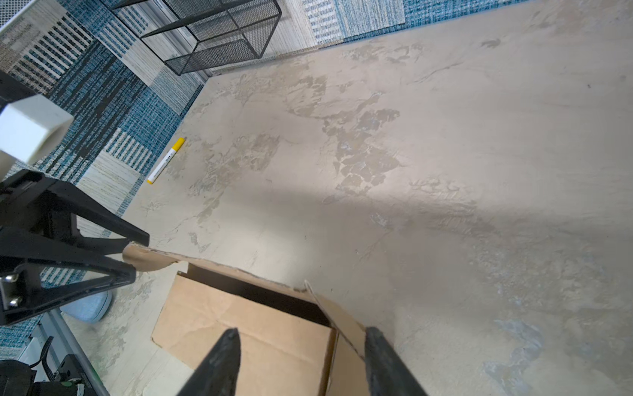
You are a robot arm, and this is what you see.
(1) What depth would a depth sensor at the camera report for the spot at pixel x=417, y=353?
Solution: Estimated at 248 mm.
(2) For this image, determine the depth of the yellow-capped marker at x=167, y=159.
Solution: About 647 mm.
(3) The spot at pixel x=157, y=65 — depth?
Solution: 724 mm.
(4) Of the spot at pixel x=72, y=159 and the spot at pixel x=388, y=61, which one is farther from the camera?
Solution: The spot at pixel x=72, y=159 is deeper.
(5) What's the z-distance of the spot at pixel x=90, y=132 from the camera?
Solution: About 611 mm.
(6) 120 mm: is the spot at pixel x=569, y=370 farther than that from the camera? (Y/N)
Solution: Y
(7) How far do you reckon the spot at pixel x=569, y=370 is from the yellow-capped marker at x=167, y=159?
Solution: About 769 mm apart.
